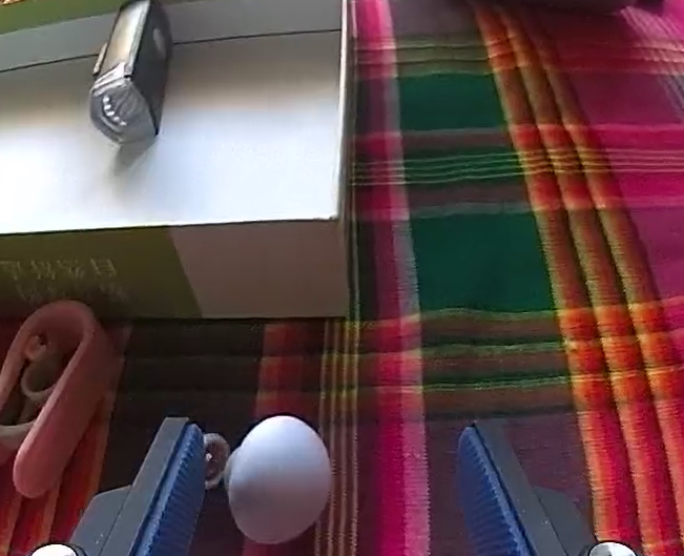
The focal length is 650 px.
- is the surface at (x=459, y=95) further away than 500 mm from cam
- no
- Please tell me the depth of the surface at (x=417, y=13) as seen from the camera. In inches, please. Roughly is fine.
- approximately 10 in
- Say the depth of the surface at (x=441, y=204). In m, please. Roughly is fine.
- approximately 0.19 m
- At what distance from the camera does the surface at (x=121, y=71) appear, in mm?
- approximately 199 mm
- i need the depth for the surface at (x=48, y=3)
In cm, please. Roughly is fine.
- approximately 24 cm
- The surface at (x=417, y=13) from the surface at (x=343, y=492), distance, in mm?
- approximately 210 mm
